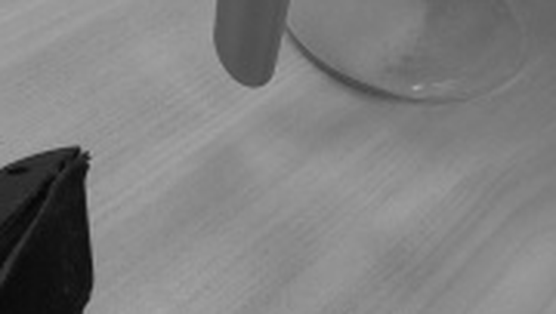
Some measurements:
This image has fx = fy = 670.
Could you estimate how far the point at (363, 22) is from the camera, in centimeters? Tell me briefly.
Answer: Depth: 16.4 centimeters.
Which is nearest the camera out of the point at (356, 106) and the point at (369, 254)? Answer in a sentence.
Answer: The closer one is the point at (369, 254).
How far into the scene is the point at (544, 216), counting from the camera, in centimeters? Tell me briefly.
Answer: Roughly 16.2 centimeters.
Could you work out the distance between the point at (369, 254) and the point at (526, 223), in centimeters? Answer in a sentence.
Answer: I'd say 4.0 centimeters.
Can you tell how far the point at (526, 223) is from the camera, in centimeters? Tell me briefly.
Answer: 16.0 centimeters.
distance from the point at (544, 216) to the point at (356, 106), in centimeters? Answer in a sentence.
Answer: They're about 5.4 centimeters apart.
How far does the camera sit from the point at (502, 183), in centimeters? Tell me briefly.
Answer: Depth: 16.6 centimeters.
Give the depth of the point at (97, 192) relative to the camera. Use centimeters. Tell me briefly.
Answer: 15.5 centimeters.
